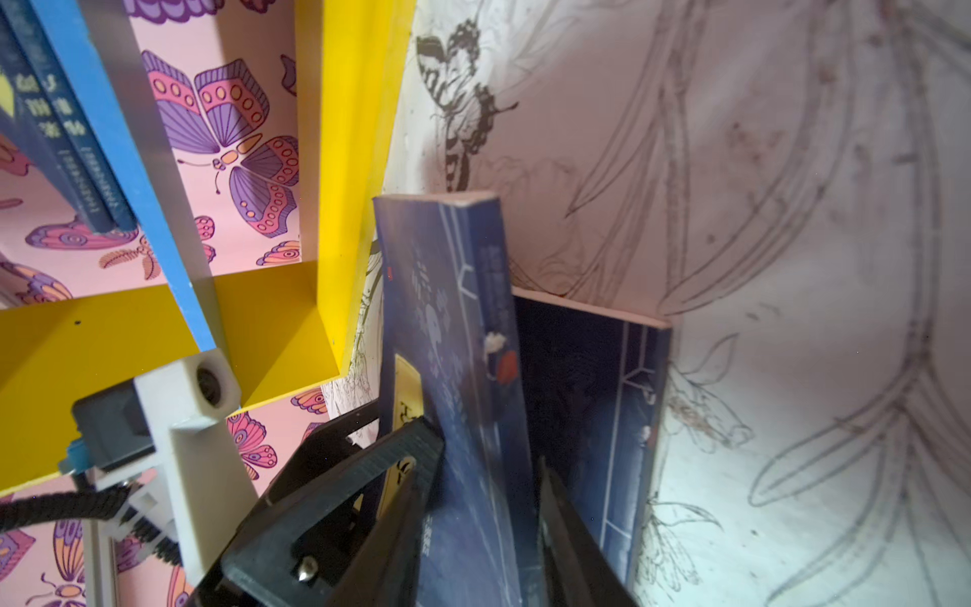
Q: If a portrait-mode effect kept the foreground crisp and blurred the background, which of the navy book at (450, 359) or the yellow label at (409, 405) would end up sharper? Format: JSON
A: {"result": "the navy book"}
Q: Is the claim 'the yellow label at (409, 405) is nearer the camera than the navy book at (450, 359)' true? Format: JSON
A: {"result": "no"}
